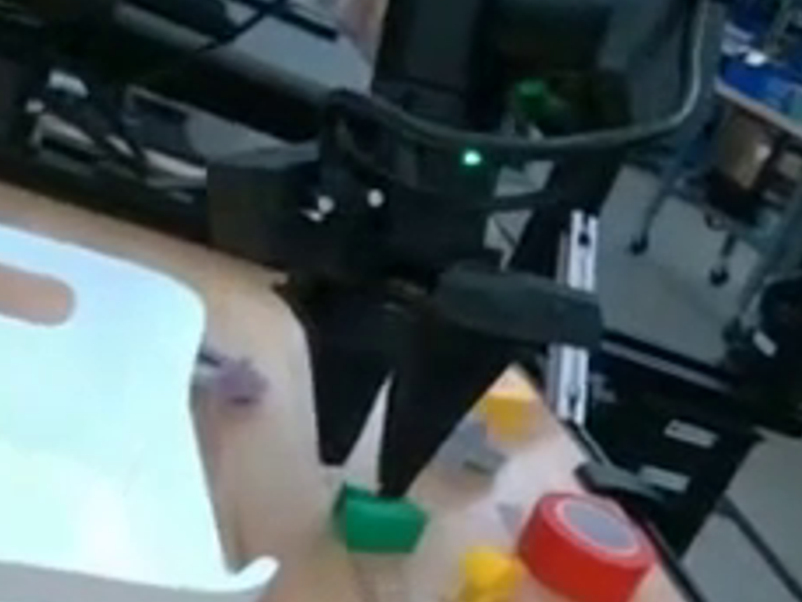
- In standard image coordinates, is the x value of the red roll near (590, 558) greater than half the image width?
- Yes.
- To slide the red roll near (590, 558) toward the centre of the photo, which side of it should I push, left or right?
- Right.
